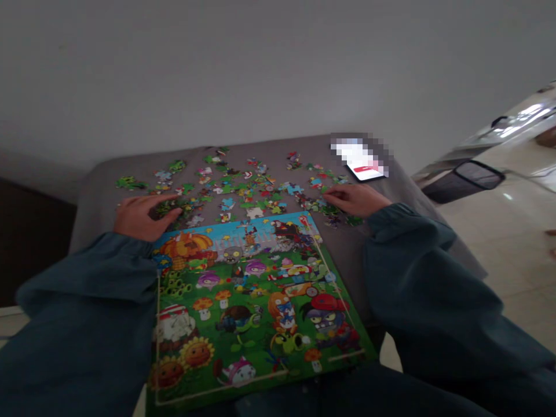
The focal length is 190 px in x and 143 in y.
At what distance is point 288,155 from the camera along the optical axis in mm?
450

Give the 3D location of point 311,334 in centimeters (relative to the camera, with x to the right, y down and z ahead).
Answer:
(4.8, 23.9, 26.6)

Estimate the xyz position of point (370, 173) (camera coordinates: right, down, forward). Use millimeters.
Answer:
(205, -104, 424)

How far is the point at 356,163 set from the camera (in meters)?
0.443

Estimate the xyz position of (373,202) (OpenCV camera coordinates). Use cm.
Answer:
(15.6, -1.3, 31.3)

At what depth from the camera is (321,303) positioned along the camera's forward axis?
0.289 meters

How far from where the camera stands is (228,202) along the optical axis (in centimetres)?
37.5

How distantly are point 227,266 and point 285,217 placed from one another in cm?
15.7

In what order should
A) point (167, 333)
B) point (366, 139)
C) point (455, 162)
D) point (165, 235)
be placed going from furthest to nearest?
1. point (455, 162)
2. point (366, 139)
3. point (165, 235)
4. point (167, 333)

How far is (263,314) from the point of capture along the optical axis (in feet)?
0.900

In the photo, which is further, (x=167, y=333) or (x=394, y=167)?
(x=394, y=167)

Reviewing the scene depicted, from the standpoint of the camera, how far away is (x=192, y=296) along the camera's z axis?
27.6 centimetres

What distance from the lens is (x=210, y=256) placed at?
313 mm

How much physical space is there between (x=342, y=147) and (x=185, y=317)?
1.791ft

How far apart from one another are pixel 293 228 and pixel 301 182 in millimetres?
139

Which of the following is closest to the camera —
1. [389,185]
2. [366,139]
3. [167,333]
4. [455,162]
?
[167,333]

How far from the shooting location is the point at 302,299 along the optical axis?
0.290 metres

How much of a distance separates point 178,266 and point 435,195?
1.553m

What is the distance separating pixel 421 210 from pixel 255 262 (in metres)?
0.359

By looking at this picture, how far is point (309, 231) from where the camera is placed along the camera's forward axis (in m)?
0.355

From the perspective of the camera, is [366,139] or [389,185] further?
[366,139]

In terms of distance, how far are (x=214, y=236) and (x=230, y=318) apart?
0.169 m

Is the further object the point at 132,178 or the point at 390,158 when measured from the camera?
the point at 390,158
